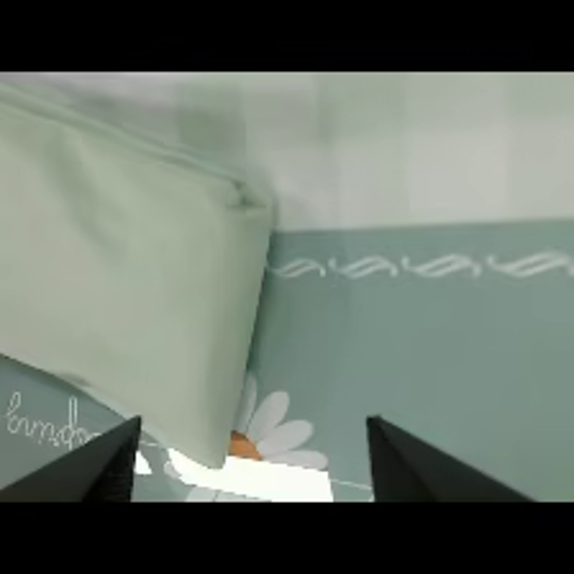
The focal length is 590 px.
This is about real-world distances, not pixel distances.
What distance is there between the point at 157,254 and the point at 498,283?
0.169 meters

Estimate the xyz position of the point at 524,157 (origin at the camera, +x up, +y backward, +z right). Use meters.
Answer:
(0.062, -0.226, 0.105)

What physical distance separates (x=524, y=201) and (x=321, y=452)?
0.159m

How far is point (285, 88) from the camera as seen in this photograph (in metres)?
0.270

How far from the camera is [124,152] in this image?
0.316m

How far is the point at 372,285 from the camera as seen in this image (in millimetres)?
270

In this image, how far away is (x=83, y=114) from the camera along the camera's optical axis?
33.2cm

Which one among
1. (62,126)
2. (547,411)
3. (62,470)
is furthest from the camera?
(62,126)

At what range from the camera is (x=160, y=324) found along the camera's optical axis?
12.76 inches

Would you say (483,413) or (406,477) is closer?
(406,477)

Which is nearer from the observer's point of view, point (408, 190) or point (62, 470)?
point (62, 470)

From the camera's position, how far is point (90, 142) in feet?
1.071

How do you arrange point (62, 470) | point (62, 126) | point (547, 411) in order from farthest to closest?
point (62, 126) > point (547, 411) > point (62, 470)

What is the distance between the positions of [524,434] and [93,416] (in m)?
0.275

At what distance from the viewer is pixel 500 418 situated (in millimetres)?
252

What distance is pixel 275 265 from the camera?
0.968 feet

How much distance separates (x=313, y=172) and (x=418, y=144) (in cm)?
4.9

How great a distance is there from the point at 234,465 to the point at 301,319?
0.356 feet

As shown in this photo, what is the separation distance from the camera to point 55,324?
0.372 m

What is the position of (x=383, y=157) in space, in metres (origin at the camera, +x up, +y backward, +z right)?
(0.070, -0.253, 0.058)

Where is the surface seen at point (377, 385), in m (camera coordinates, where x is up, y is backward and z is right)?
(-0.032, -0.282, 0.062)

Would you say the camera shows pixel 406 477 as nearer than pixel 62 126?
Yes

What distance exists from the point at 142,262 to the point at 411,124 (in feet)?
0.511
